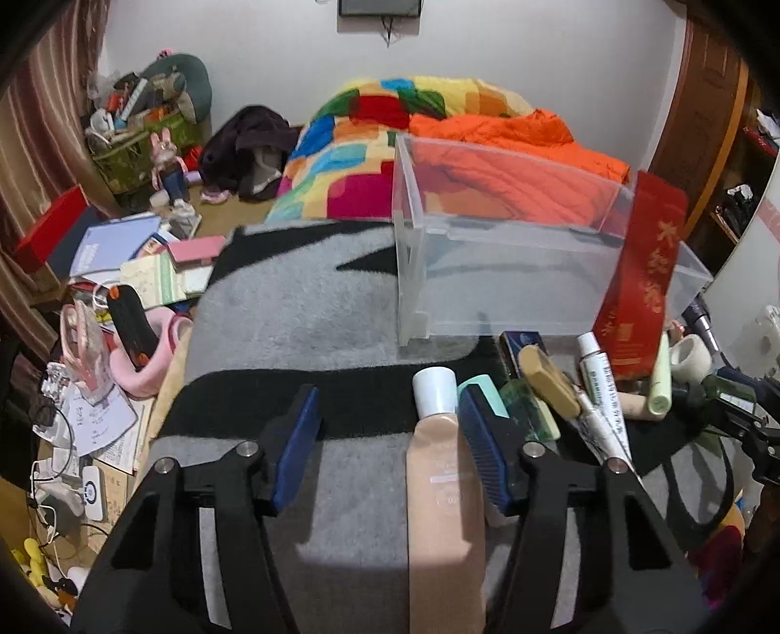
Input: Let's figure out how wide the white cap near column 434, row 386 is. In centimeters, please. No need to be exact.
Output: 2 cm.
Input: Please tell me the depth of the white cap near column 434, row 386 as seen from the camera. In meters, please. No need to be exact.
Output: 0.13 m.
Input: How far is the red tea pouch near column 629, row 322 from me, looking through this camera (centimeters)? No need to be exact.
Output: 13 cm.
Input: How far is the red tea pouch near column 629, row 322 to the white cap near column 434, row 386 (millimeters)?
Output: 115 mm.
